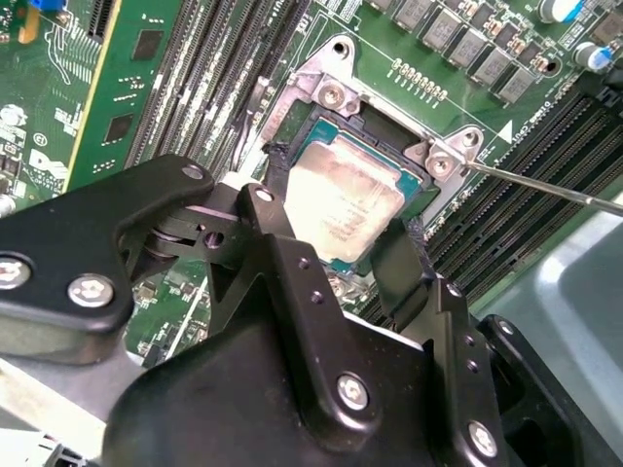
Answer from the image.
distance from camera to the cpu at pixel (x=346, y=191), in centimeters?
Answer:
14.4cm.
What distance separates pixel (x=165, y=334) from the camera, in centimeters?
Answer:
20.5cm.
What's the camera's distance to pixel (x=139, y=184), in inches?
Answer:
3.5in.
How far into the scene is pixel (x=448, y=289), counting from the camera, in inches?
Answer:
4.4in.
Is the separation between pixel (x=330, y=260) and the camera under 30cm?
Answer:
Yes.
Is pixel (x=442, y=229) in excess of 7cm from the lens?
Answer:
Yes.
